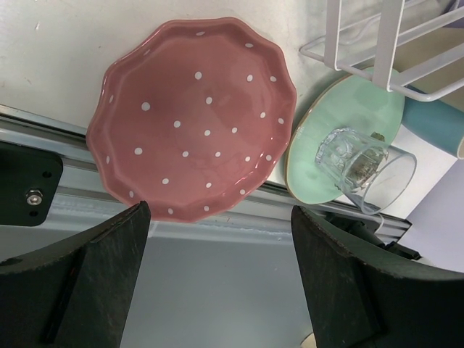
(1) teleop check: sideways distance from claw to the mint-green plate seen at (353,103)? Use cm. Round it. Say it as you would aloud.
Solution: Sixteen centimetres to the right.
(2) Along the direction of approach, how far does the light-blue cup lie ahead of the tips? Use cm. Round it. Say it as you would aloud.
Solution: Twenty centimetres.
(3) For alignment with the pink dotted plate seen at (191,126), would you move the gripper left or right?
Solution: Left.
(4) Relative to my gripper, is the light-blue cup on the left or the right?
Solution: Right.
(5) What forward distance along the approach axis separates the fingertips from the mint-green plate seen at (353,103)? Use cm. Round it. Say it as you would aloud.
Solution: Twenty-one centimetres.
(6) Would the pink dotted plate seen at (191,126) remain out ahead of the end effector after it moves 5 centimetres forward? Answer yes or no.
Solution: Yes.
